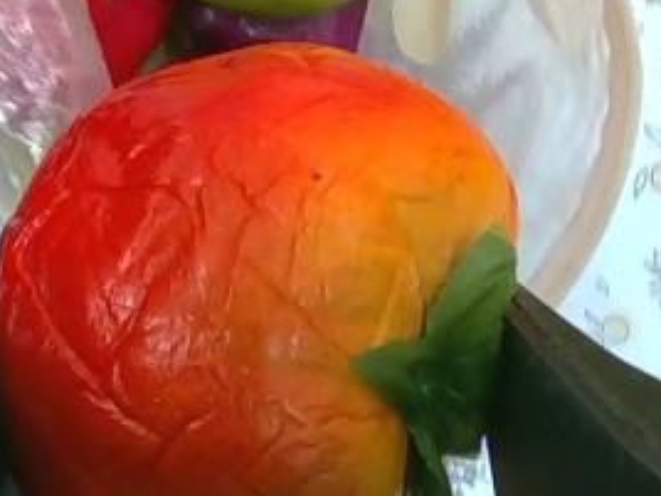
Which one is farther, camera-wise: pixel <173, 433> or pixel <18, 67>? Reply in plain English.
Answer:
Of pixel <173, 433> and pixel <18, 67>, the one with the larger depth is pixel <18, 67>.
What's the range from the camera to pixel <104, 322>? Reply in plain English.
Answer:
Pixel <104, 322> appears at a camera distance of 10.6 centimetres.
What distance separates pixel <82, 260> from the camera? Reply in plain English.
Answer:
Pixel <82, 260> appears at a camera distance of 10.9 centimetres.
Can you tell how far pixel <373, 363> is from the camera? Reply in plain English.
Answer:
Pixel <373, 363> sits 11.0 centimetres from the camera.
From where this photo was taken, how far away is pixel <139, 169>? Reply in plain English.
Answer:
From the viewpoint of this photo, pixel <139, 169> is 11.2 centimetres away.
